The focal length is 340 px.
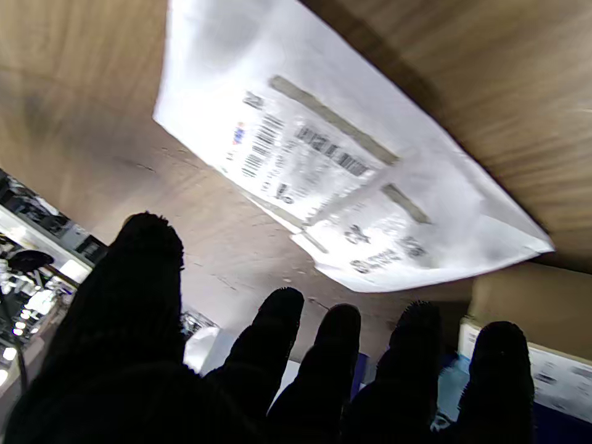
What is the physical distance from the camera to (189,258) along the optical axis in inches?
20.23

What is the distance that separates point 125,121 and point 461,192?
25.7 cm

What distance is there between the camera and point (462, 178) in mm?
152

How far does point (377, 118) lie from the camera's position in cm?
14.8

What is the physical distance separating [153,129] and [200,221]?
12.6 cm

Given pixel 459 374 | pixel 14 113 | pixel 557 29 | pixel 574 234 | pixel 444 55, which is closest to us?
pixel 557 29

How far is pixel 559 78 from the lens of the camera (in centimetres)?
10.6

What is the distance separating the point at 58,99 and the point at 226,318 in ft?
1.833

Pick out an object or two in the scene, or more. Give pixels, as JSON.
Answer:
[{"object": "mailer", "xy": [334, 153]}]

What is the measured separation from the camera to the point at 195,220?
375mm

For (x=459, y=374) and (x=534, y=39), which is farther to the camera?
(x=459, y=374)

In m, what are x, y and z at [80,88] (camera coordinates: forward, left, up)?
(0.271, 0.169, 0.105)

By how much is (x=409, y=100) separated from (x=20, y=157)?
615 millimetres

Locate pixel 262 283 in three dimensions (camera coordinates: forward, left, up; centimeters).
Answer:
(43.8, 4.3, -8.0)

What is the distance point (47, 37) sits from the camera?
0.237m

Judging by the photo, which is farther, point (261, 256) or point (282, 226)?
point (261, 256)

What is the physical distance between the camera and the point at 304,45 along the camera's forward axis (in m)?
0.143

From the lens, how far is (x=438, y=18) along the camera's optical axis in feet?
0.365
